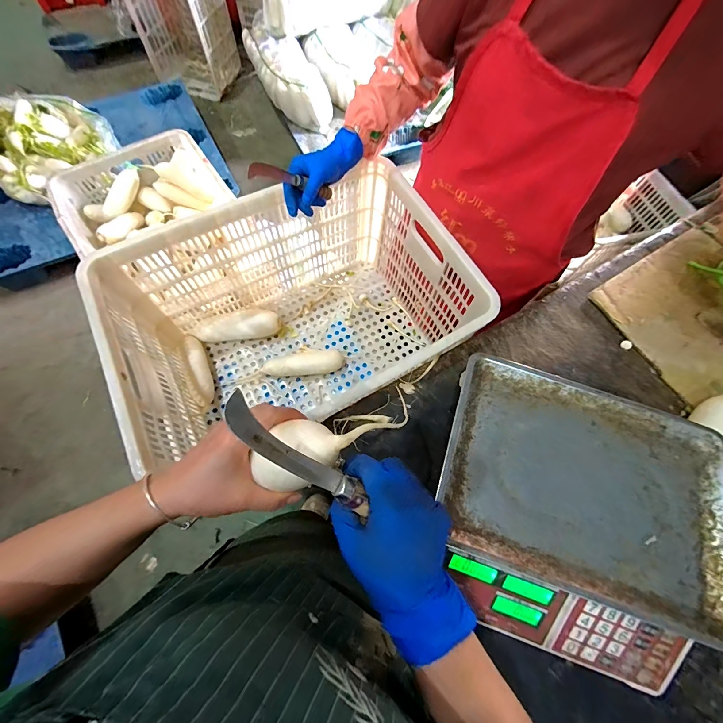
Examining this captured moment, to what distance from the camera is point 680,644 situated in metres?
0.376

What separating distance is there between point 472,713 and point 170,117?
2.375 metres

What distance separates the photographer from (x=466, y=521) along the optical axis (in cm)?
38.4

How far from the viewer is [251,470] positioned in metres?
0.304

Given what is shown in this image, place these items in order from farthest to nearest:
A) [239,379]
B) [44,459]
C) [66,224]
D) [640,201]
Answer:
[44,459] → [640,201] → [66,224] → [239,379]

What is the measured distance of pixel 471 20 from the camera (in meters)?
0.430

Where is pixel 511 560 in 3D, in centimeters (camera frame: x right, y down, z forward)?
(16.5, 21.8, 36.3)

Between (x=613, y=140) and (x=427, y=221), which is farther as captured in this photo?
(x=427, y=221)

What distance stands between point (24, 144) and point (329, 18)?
5.286 ft

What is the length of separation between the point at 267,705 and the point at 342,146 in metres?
0.677

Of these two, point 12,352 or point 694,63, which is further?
point 12,352

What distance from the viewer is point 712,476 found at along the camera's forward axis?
410mm

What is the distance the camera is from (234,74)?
6.784ft

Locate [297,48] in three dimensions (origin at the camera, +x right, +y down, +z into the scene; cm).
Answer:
(-35.3, -171.6, 181.5)

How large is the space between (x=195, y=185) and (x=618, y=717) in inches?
59.20

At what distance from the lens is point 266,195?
61.1 centimetres

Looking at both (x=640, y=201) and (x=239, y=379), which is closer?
(x=239, y=379)

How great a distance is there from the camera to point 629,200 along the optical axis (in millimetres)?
1117

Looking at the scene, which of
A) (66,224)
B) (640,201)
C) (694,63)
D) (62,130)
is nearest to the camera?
(694,63)

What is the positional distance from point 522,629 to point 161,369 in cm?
69.4

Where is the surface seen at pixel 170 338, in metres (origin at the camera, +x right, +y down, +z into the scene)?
(-0.443, -0.053, 0.767)

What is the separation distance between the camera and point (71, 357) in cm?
133.9

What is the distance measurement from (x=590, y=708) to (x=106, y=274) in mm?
926
